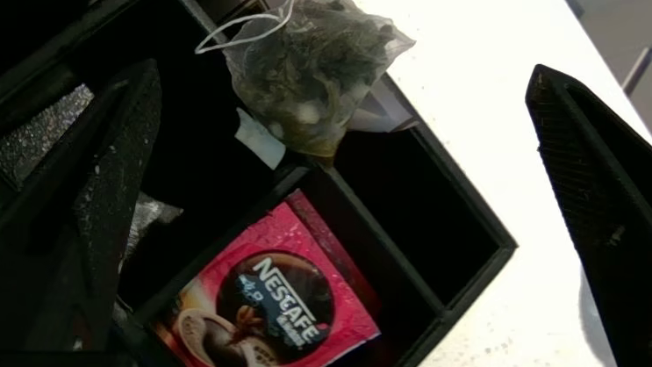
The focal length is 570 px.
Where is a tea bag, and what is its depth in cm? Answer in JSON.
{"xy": [315, 68], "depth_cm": 17.2}
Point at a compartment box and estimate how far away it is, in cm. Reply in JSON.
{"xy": [298, 210], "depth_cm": 22.3}
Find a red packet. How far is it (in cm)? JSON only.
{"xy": [272, 322], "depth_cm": 22.0}
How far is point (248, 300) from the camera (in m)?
0.22
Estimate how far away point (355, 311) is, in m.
0.22
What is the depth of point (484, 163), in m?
0.35
